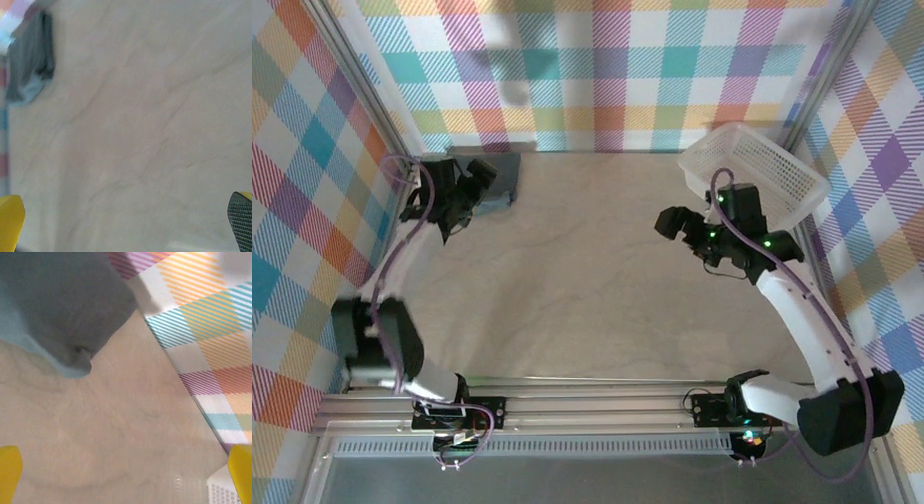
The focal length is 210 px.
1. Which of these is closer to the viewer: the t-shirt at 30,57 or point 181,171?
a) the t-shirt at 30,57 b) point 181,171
b
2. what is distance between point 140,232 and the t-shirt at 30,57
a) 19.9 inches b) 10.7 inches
a
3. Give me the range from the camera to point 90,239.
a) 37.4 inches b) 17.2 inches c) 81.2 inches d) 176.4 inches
b
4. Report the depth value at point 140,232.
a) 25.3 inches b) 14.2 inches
b
